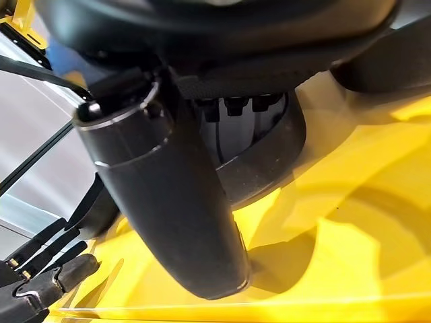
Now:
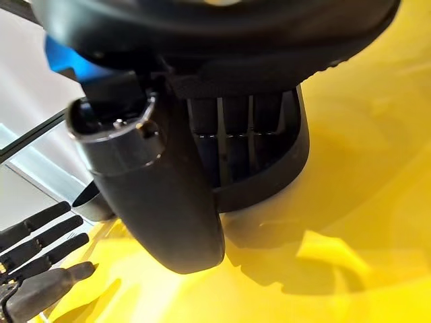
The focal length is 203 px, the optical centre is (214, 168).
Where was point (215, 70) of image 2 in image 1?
on the gripper
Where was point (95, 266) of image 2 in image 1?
[100, 263]
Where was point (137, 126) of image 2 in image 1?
moved
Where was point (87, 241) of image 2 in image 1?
[87, 248]
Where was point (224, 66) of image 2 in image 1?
on the gripper
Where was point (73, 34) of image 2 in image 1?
on the gripper
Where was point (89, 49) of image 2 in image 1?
on the gripper
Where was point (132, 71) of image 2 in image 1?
on the gripper
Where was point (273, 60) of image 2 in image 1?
on the gripper
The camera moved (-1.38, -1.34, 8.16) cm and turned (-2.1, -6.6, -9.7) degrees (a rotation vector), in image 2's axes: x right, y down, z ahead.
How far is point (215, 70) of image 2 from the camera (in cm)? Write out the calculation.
Match in image 1: it moves with the camera, so can't triangulate
Estimated depth ≈ 5.3 cm
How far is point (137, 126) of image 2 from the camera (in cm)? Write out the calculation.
Match in image 1: it moved, so can't triangulate
Estimated depth ≈ 4.6 cm
